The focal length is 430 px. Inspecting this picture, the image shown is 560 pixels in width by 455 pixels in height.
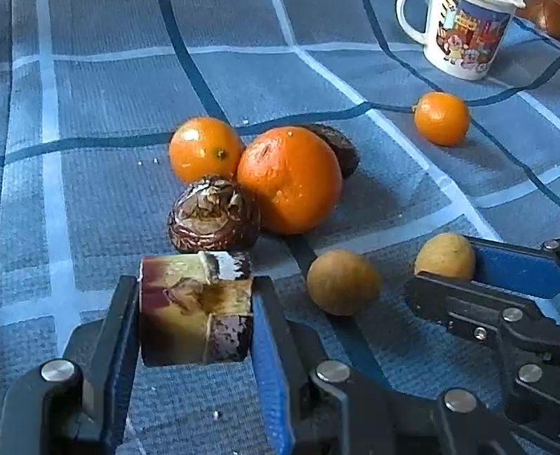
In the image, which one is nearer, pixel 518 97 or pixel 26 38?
pixel 26 38

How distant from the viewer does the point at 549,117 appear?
346 millimetres

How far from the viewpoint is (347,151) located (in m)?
0.22

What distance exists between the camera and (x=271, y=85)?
11.74 inches

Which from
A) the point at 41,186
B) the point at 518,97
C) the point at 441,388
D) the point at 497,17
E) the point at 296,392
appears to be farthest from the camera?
the point at 518,97

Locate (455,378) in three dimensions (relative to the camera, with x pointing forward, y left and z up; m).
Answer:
(0.162, -0.075, -0.063)

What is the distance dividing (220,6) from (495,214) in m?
0.28

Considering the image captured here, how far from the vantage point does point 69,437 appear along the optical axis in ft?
0.21

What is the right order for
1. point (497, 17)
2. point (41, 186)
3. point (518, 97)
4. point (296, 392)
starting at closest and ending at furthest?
point (296, 392) → point (41, 186) → point (497, 17) → point (518, 97)

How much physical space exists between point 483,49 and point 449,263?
305mm

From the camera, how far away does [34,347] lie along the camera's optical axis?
0.442 feet

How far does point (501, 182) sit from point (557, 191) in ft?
0.20

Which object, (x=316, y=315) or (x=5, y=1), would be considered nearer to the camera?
(x=316, y=315)

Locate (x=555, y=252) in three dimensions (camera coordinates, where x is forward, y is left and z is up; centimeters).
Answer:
(14.7, -11.1, -1.3)

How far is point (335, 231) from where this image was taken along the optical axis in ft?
0.69

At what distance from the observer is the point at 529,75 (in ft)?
1.27

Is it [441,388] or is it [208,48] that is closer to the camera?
[441,388]

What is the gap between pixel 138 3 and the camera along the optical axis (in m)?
0.31

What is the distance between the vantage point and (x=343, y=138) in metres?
0.23

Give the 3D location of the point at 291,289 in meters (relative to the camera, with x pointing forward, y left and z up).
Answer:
(0.181, -0.005, -0.026)

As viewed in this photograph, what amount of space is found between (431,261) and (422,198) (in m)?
0.08

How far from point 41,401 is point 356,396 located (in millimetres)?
59

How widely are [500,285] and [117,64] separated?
27.8cm
